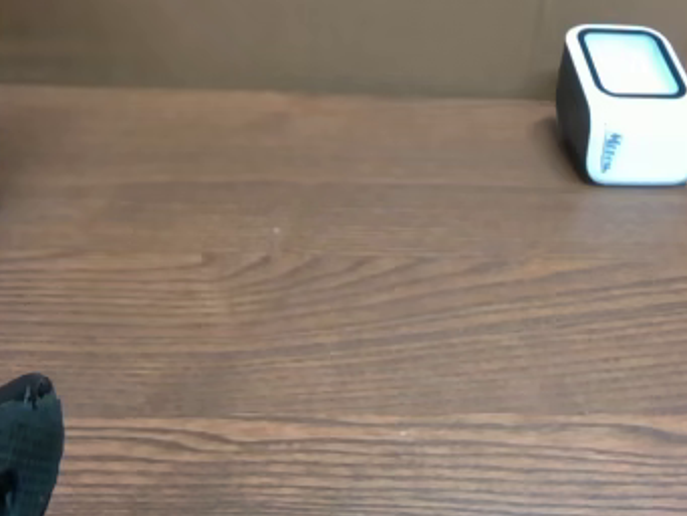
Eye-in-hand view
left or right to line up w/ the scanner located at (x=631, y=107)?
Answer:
Right
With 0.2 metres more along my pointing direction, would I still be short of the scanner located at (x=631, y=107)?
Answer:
Yes
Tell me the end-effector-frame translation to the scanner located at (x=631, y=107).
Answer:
Right 0.170 metres, down 0.091 metres, forward 0.380 metres
